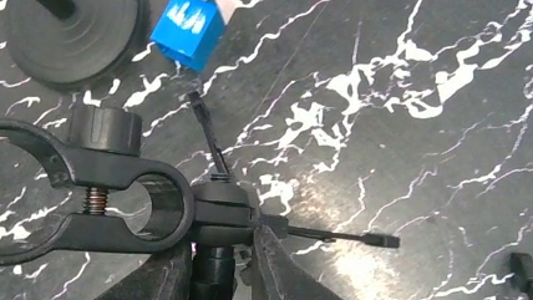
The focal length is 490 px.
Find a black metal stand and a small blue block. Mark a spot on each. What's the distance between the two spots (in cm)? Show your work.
Black metal stand: pixel (65, 40), depth ≈ 34.7 cm
Small blue block: pixel (189, 30), depth ≈ 31.7 cm
Difference across the image ≈ 9.1 cm
Depth difference = 34.7 - 31.7 = 3.0 cm
Total distance = √(difference across the image² + depth difference²) = √(9.1² + 3.0²) = 9.6 cm
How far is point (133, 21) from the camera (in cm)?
34.4
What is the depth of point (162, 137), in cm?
34.5
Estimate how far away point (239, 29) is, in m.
0.35
